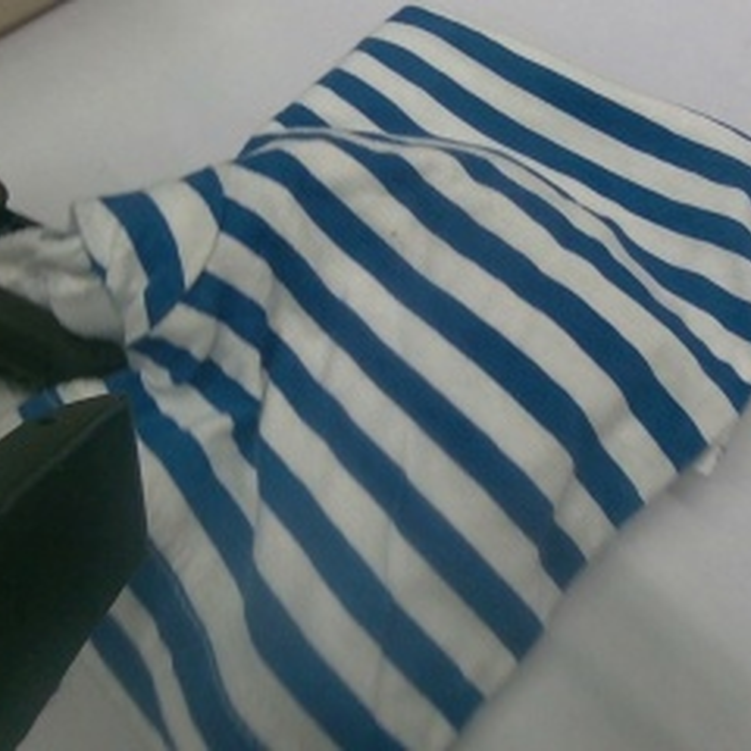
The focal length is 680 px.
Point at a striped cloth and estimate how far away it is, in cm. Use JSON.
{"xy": [455, 301], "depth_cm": 16.0}
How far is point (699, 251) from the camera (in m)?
0.17
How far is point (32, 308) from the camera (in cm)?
15.4
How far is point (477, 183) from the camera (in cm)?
17.2
